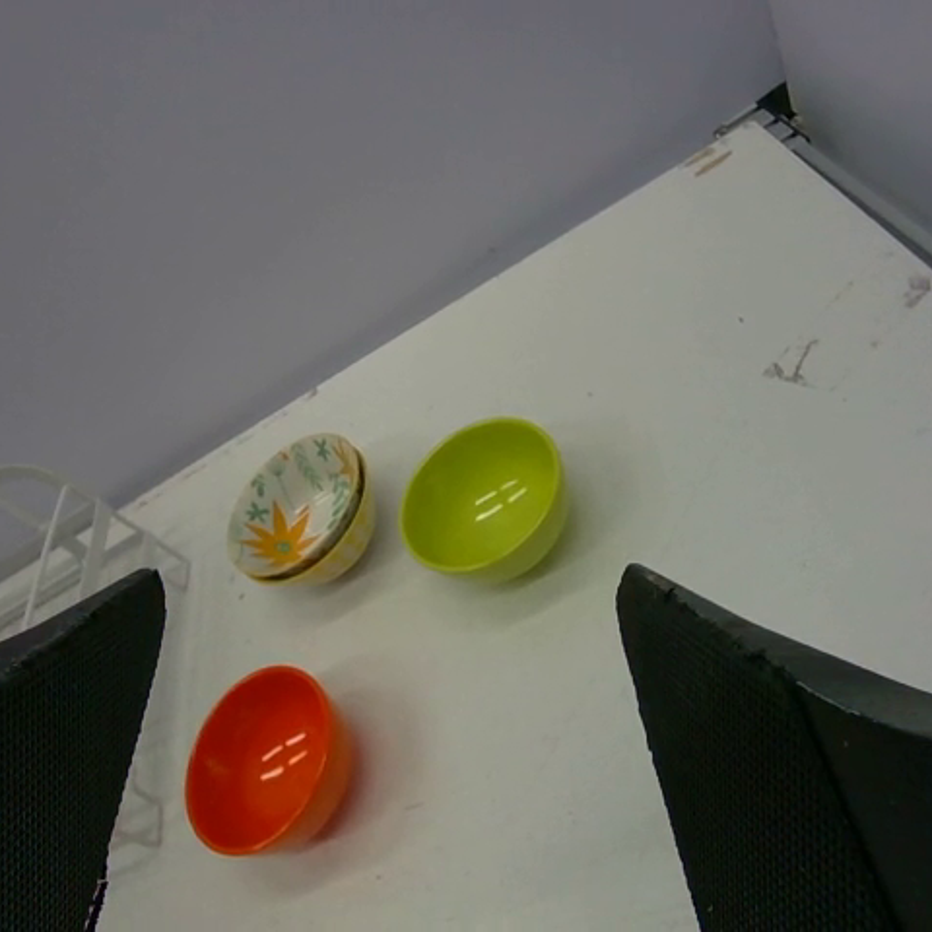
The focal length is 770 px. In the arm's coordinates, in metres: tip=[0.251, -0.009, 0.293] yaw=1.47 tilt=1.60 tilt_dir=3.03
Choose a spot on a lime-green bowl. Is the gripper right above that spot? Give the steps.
Lime-green bowl: at (484, 513)
Where the gripper would land: (760, 882)
Error right in the image ≈ -0.102 m
Error up in the image ≈ 0.232 m
Image right, in the arm's axes = (cos(yaw), sin(yaw)) = (cos(1.47), sin(1.47)) = (0.101, 0.995)
Image up, in the arm's axes = (-sin(yaw), cos(yaw)) = (-0.995, 0.101)
Move = error right × image right + error up × image up = -0.102 × (0.101, 0.995) + 0.232 × (-0.995, 0.101) = (-0.241, -0.078) m
New position = tip + move = (0.251, -0.009) + (-0.241, -0.078) = (0.010, -0.087) m
Length of the move = √((-0.241)² + (-0.078)²) = 0.253 m
Lined up (within 0.02 m)? 0.253 ≥ 0.02, so no
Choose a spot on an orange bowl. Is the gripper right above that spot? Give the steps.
Orange bowl: at (272, 752)
Where the gripper would land: (760, 882)
Error right in the image ≈ -0.262 m
Error up in the image ≈ 0.104 m
Image right, in the arm's axes = (cos(yaw), sin(yaw)) = (cos(1.47), sin(1.47)) = (0.101, 0.995)
Image up, in the arm's axes = (-sin(yaw), cos(yaw)) = (-0.995, 0.101)
Move = error right × image right + error up × image up = -0.262 × (0.101, 0.995) + 0.104 × (-0.995, 0.101) = (-0.130, -0.250) m
New position = tip + move = (0.251, -0.009) + (-0.130, -0.250) = (0.121, -0.259) m
Length of the move = √((-0.130)² + (-0.250)²) = 0.282 m
Lined up (within 0.02 m)? 0.282 ≥ 0.02, so no
